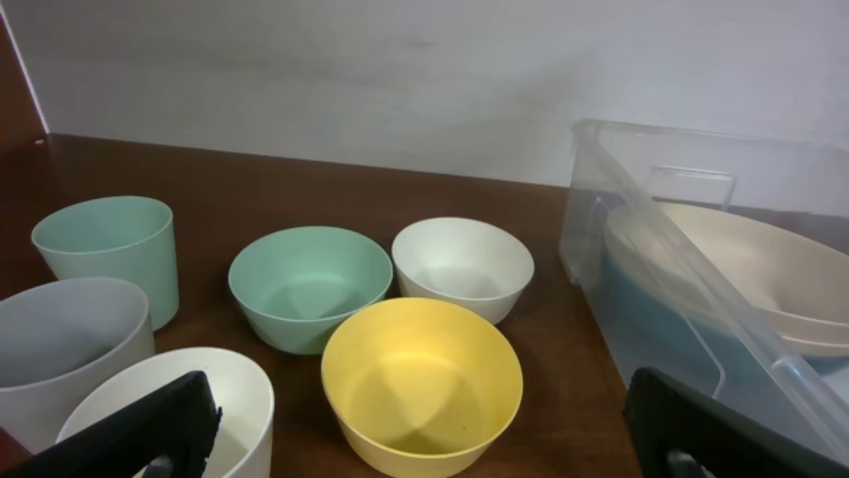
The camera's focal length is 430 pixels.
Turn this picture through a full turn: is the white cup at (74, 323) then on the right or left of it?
Left.
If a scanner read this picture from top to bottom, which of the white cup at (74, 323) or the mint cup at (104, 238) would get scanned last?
The white cup.
